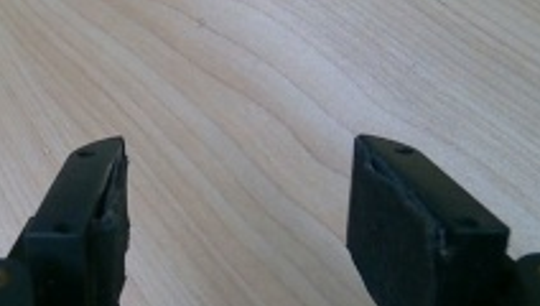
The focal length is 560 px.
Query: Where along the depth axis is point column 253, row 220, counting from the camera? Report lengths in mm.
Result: 175 millimeters
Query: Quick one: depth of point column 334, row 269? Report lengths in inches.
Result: 6.6 inches
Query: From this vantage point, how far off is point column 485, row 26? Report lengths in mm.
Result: 195 millimeters
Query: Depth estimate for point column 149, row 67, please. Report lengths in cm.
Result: 20.1 centimeters
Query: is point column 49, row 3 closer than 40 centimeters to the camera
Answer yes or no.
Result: yes
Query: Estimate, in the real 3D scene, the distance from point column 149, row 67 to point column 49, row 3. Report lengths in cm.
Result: 5.8 centimeters
